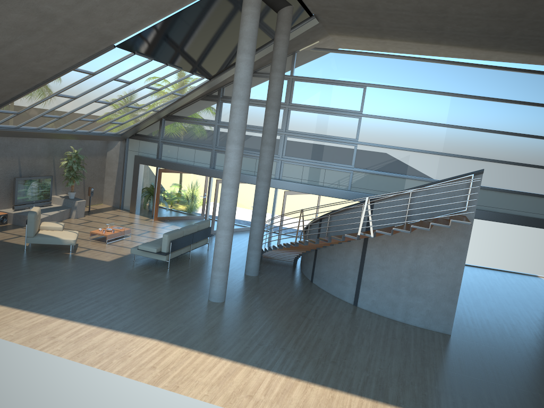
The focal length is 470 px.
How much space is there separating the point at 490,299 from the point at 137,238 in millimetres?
10602

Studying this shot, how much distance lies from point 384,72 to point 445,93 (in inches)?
78.1

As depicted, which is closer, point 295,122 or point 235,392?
point 235,392

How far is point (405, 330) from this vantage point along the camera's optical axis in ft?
33.3

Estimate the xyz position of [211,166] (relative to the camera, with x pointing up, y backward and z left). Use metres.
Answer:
(1.35, -16.96, 2.17)

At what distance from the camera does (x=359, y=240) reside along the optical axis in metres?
11.2

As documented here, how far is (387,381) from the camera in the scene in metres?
7.82

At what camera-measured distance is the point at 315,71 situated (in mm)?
15492

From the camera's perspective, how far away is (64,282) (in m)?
10.3

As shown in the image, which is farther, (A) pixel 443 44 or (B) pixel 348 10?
(A) pixel 443 44

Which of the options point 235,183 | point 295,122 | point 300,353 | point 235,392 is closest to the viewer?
point 235,392

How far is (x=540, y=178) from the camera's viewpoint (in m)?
14.8

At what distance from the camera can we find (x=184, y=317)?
366 inches

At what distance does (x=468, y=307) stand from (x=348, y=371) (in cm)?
578

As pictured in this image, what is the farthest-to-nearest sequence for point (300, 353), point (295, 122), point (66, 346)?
point (295, 122), point (300, 353), point (66, 346)

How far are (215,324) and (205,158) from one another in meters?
8.97

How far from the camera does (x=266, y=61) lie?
1549cm

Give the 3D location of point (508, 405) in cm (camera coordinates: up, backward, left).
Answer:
(-324, -759, -381)

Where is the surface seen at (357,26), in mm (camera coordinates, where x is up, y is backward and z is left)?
(5085, -13482, -2455)

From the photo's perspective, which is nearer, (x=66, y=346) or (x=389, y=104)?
(x=66, y=346)

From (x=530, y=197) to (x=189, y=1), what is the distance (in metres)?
11.8

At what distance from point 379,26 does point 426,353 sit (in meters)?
8.83

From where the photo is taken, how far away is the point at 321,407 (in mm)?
6809
